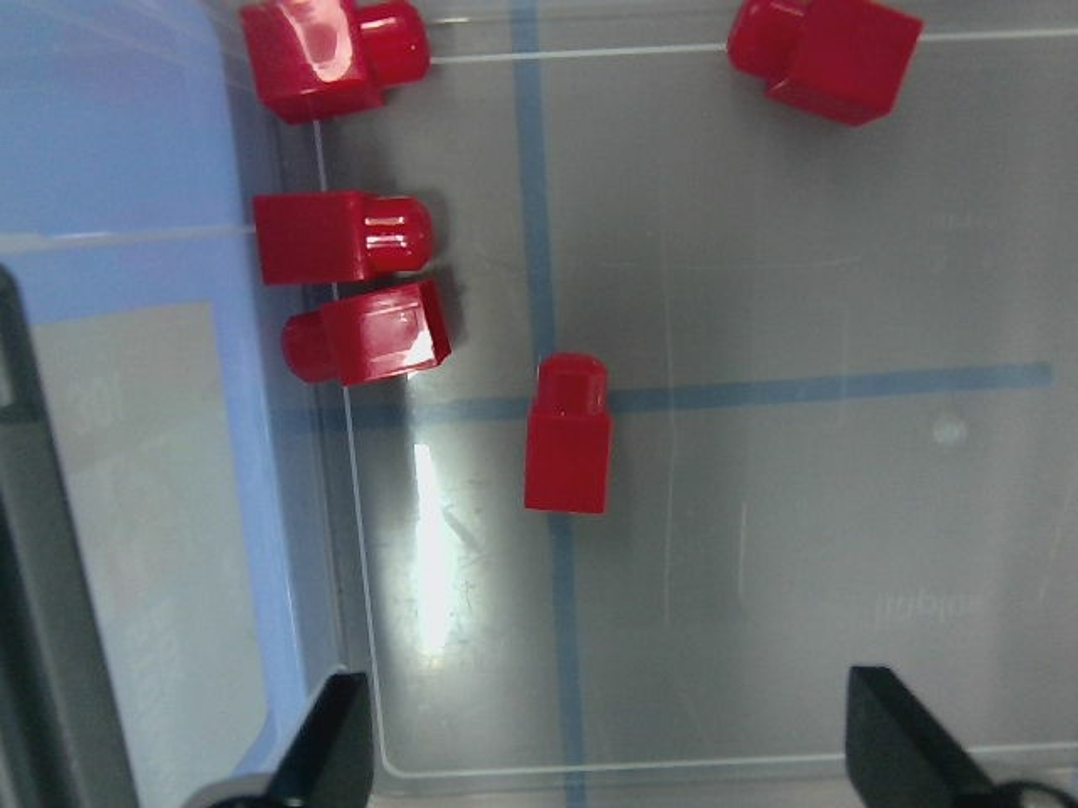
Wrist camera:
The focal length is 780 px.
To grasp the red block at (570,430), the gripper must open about 1.2 inches.
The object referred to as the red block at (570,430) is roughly 2.3 inches long.
